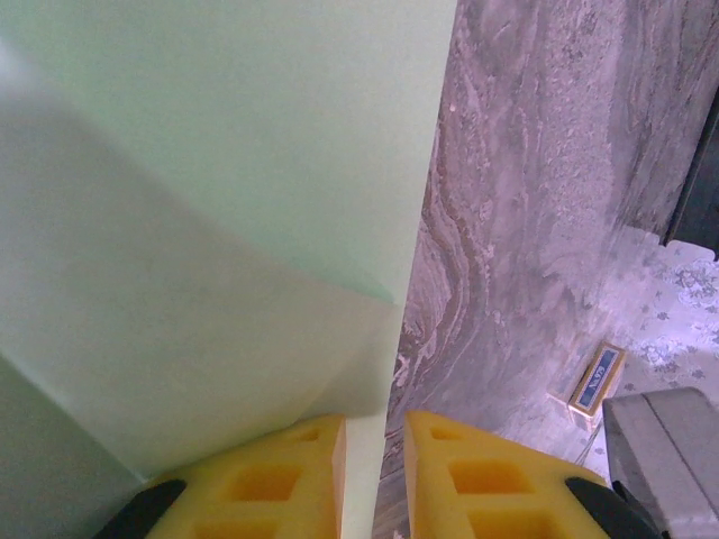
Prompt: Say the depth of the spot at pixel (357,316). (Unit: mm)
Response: 88 millimetres

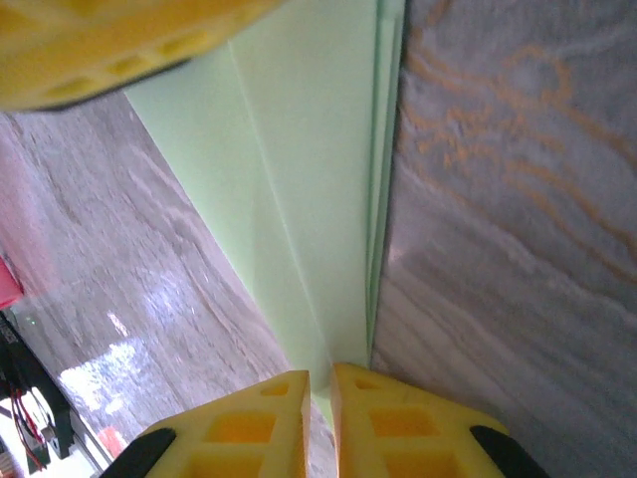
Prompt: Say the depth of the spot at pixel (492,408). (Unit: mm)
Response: 71 millimetres

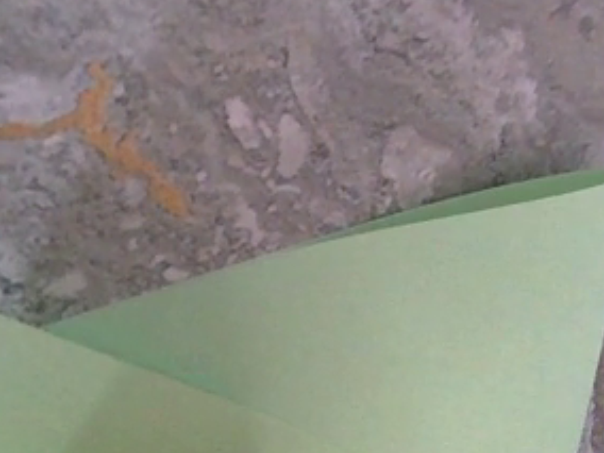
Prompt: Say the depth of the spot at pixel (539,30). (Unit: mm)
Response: 89 millimetres

